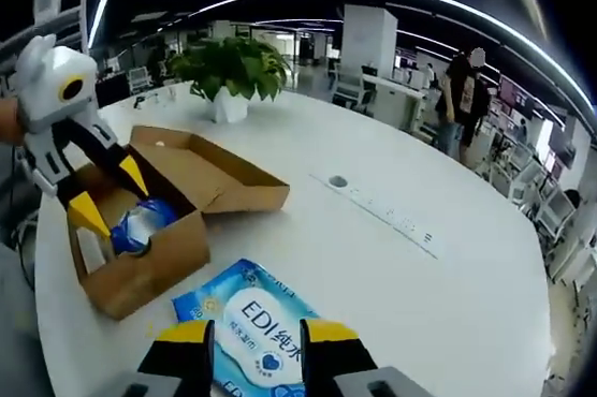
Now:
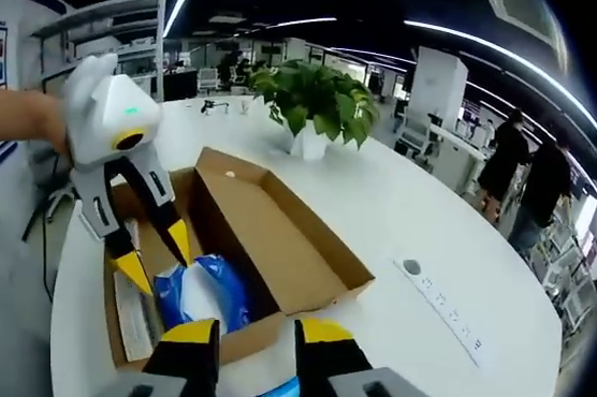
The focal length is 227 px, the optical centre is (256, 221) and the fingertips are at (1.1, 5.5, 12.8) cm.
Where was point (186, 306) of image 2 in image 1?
[132, 234]
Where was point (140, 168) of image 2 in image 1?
[83, 124]
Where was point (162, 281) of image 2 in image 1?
[115, 229]
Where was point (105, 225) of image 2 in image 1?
[56, 173]
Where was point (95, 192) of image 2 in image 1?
[46, 149]
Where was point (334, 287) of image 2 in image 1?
[254, 199]
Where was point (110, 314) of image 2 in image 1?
[74, 252]
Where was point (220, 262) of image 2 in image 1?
[157, 202]
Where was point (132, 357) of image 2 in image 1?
[91, 270]
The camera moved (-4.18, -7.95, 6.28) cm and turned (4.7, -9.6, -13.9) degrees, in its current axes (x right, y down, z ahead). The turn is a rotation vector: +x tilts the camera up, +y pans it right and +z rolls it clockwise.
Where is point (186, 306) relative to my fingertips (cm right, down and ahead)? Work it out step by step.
In image 1: (132, 234)
Lens distortion: too large to triangulate
Estimated depth ≈ 21.0 cm
Right of the camera ≈ -7.1 cm
Down from the camera ≈ 8.6 cm
Offset = (right, down, depth) - fingertips = (-7.1, 8.6, 21.0) - (1.1, 5.5, 12.8) = (-8.2, 3.1, 8.2) cm
If I closed now, would that point be between the fingertips? no
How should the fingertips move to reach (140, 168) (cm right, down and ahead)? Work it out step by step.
In image 1: (83, 124)
Lens distortion: too large to triangulate
Estimated depth ≈ 18.6 cm
Right of the camera ≈ -10.8 cm
Down from the camera ≈ -4.8 cm
Offset = (right, down, depth) - fingertips = (-10.8, -4.8, 18.6) - (1.1, 5.5, 12.8) = (-11.9, -10.3, 5.8) cm
If I closed now, would that point be between the fingertips? no
